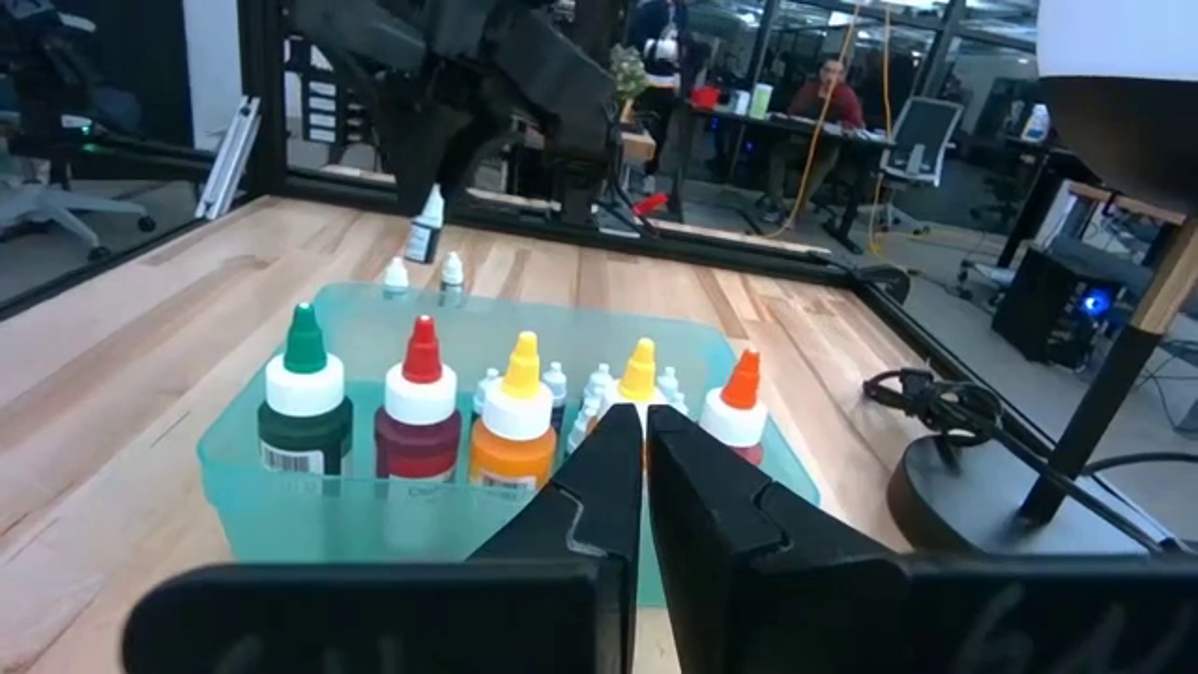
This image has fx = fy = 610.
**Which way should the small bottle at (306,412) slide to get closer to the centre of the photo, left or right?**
Right.

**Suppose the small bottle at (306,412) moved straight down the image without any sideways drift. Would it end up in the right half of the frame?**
No.

